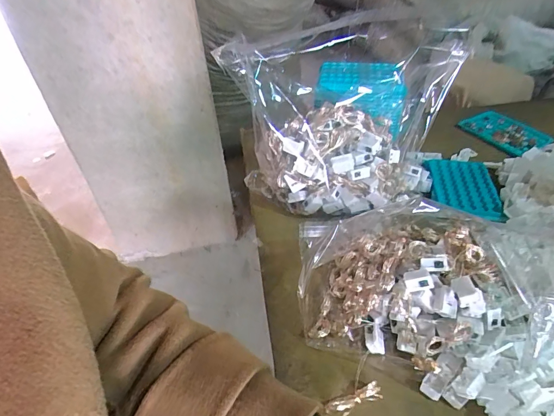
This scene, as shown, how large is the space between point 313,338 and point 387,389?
0.08 meters

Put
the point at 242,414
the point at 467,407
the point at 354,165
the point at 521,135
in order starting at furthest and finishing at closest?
the point at 521,135 > the point at 354,165 > the point at 467,407 > the point at 242,414

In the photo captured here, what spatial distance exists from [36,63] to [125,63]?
202mm

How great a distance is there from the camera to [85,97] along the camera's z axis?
91.4cm

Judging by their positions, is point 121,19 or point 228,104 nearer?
point 121,19

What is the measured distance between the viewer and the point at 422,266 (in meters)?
0.36

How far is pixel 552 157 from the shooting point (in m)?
0.49

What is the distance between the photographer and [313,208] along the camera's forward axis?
1.582 feet

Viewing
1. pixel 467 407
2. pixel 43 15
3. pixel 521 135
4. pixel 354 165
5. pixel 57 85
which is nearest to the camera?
pixel 467 407

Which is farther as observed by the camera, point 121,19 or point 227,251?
point 227,251

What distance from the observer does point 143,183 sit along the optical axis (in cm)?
109.0

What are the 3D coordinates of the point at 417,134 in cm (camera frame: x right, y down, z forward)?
(16.8, -8.8, 43.0)

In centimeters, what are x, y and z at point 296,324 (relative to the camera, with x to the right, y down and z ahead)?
(2.1, 12.5, 38.7)

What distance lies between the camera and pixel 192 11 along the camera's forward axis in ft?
2.66

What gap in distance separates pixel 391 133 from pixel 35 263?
0.44 m

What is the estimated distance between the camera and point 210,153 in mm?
1068

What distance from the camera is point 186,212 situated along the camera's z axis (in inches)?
48.87

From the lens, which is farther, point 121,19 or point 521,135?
point 121,19

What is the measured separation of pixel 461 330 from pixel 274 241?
0.23 m

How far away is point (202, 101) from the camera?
0.97 meters

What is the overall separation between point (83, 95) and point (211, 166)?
38.1 cm

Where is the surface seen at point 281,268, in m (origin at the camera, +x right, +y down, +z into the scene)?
(0.005, 0.073, 0.439)

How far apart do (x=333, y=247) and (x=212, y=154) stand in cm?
71.1
